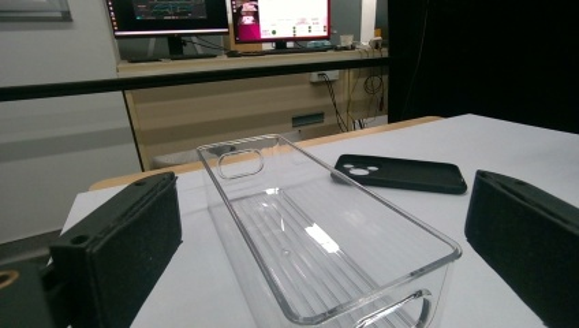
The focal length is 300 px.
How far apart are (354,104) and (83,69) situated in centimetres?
137.9

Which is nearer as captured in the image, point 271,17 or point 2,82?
point 2,82

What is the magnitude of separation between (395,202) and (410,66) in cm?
132.9

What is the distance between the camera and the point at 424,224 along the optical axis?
0.540 ft

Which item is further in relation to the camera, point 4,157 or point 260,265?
point 4,157

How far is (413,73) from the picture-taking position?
1465mm

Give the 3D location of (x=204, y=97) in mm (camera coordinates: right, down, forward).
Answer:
(-420, -321, 1437)

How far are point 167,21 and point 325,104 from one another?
98.2 cm

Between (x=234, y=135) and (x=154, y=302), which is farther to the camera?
(x=234, y=135)

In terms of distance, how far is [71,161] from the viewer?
4.072 ft

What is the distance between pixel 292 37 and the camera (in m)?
1.854

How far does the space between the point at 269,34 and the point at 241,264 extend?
182.6cm

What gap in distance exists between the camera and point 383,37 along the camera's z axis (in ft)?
7.036

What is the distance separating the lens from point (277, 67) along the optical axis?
121.3cm

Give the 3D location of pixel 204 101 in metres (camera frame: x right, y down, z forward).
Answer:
(-0.422, -0.302, 1.444)

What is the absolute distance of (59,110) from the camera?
1.171 m

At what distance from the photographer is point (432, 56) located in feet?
4.702

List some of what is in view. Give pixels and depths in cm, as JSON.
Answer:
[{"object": "tray", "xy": [321, 239], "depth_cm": 28.0}]
